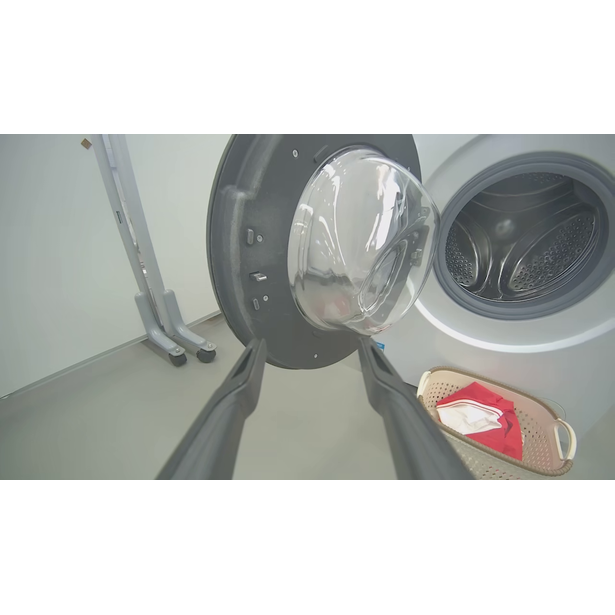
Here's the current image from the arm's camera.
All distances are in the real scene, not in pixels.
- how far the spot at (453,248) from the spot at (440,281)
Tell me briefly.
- The distance is about 3.0 inches.
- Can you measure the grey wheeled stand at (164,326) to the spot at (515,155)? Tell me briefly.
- Around 34.2 inches, point to point.
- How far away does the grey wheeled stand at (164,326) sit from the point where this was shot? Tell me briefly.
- The grey wheeled stand at (164,326) sits about 25.8 inches away.
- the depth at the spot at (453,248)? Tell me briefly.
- 19.9 inches from the camera.
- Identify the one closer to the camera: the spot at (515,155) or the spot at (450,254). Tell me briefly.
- It looks like the spot at (515,155) is nearer.
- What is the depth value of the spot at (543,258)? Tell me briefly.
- Approximately 17.7 inches.
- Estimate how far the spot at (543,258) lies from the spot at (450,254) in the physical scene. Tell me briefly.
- Straight line: 6.8 inches.
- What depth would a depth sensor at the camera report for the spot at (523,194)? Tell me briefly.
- 16.8 inches or so.
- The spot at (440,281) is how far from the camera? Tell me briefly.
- Depth: 20.2 inches.
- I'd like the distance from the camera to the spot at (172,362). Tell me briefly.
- Around 23.0 inches.
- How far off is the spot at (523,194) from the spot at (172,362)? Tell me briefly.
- My estimate is 33.1 inches.
